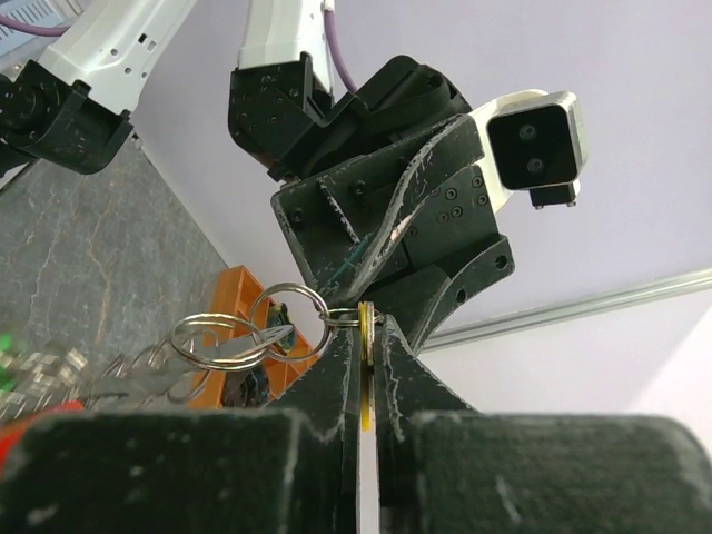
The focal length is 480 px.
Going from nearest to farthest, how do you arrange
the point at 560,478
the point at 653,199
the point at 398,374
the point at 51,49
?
the point at 560,478 < the point at 398,374 < the point at 51,49 < the point at 653,199

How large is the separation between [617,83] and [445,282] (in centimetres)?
65.2

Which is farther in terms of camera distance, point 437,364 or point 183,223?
point 437,364

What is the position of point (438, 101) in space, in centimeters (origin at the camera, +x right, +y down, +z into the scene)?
(5.1, -10.1, 29.2)

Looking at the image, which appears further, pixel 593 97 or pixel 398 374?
pixel 593 97

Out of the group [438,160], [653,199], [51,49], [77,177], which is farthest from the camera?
[653,199]

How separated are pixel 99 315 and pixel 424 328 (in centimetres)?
47.6

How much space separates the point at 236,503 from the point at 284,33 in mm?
352

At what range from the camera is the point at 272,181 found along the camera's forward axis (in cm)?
82.2

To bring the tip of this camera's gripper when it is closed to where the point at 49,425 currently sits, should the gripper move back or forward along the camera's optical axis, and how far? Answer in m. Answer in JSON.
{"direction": "back", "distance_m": 0.114}

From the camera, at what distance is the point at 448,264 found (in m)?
0.232

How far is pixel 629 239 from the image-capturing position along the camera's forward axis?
2.898ft

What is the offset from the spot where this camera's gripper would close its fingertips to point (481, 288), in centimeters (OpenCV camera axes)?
(5.9, -0.6, 9.0)

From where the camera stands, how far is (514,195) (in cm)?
82.2

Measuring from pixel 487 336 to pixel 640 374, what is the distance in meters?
0.299

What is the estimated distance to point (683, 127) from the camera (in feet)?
2.410

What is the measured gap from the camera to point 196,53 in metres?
0.688

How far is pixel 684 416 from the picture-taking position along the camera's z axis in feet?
2.578

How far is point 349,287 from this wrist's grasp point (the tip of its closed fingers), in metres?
0.018

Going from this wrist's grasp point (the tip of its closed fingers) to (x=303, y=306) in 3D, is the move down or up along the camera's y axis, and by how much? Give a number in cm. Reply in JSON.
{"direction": "down", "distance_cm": 6.5}

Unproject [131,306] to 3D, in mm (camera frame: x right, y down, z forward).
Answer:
(-277, 49, 605)

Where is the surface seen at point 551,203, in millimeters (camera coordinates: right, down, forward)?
(104, -34, 252)

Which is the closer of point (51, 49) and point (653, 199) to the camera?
point (51, 49)

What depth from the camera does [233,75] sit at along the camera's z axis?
33.7cm

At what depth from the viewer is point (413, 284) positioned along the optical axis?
221mm

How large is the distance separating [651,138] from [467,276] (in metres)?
0.699

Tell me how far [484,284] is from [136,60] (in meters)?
0.357
